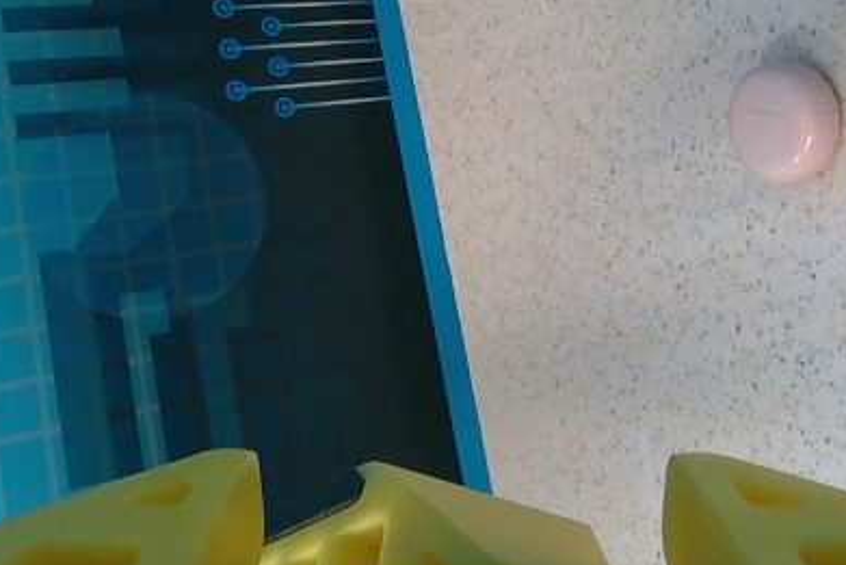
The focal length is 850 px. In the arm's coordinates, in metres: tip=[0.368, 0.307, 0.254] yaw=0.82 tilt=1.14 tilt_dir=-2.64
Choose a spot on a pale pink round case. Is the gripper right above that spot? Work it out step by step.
Pale pink round case: at (786, 122)
Going straight down, the gripper lands at: (468, 494)
Error right in the image ≈ -0.164 m (measured in the arm's xy plane; from this camera angle, the point appears right of the landing spot)
Error up in the image ≈ 0.014 m
Image right, in the arm's axes = (cos(yaw), sin(yaw)) = (cos(0.82), sin(0.82)) = (0.682, 0.731)
Image up, in the arm's axes = (-sin(yaw), cos(yaw)) = (-0.731, 0.682)
Move = error right × image right + error up × image up = -0.164 × (0.682, 0.731) + 0.014 × (-0.731, 0.682) = (-0.122, -0.110) m
New position = tip + move = (0.368, 0.307) + (-0.122, -0.110) = (0.246, 0.197) m
Length of the move = √((-0.122)² + (-0.110)²) = 0.164 m
Lined up (within 0.02 m)? 0.164 ≥ 0.02, so no
